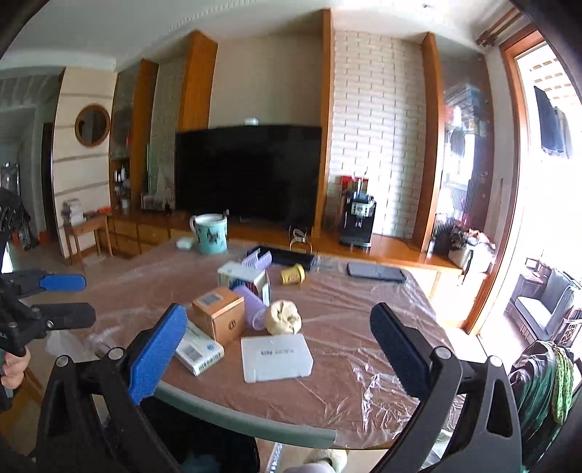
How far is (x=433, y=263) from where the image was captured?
4.041ft

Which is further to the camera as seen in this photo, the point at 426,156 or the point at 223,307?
the point at 426,156

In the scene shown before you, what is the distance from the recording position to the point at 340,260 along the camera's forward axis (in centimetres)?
55.2

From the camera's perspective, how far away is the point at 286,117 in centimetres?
159.8

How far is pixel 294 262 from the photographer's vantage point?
499 millimetres

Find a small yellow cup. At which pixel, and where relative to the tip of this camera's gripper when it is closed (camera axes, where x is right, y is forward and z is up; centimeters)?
(292, 274), offset (2.2, 29.9, -2.0)

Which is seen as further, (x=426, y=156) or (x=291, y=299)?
(x=426, y=156)

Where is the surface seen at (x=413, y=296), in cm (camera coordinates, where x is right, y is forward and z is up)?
(27.8, 39.9, -10.8)

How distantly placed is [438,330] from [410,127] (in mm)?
1727

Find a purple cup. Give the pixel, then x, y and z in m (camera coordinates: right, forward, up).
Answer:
(251, 304), at (-0.041, 0.308, -0.084)

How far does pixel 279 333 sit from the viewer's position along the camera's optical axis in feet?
0.914

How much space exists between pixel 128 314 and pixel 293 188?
4.435 ft

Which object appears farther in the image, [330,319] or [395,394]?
[330,319]

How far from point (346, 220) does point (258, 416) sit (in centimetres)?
135.1

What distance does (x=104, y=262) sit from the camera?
1.901 meters

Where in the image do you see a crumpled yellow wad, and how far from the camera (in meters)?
(284, 317), 0.298 meters

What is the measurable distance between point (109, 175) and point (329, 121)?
8.752 feet

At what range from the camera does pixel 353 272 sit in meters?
0.484

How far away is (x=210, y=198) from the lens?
1.700 meters

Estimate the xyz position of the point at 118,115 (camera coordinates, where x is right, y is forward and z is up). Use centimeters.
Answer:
(-205.7, 192.5, 163.6)
